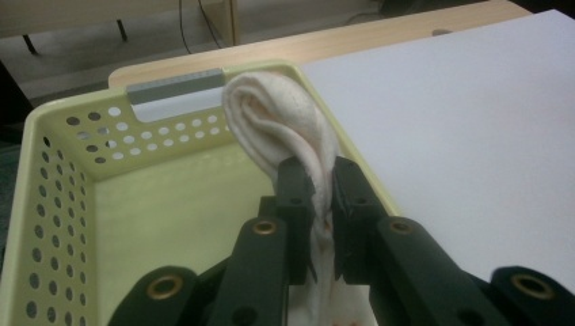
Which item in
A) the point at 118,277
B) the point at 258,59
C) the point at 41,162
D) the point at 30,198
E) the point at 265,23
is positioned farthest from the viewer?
the point at 265,23

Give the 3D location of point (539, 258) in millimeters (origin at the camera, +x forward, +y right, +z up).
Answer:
(257, 221, -84)

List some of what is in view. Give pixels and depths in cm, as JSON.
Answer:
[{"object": "pale green basket", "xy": [61, 177], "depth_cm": 21.5}]

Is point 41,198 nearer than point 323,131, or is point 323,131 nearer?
point 323,131

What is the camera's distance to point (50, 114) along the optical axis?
0.214m

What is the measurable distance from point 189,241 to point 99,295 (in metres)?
0.072

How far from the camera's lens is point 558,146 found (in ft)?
1.130

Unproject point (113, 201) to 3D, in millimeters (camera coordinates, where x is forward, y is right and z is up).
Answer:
(261, -156, -34)

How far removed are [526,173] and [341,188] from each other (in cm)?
33.2

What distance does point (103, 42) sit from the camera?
1.451 m

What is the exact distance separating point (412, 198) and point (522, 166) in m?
0.145

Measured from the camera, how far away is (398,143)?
1.078 feet

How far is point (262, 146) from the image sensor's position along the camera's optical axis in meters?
0.121

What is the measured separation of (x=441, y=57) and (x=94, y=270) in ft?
1.627

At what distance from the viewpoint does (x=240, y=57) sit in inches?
16.99

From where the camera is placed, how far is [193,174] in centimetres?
28.4

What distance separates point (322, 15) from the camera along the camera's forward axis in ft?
5.855

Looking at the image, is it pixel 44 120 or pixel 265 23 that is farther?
pixel 265 23
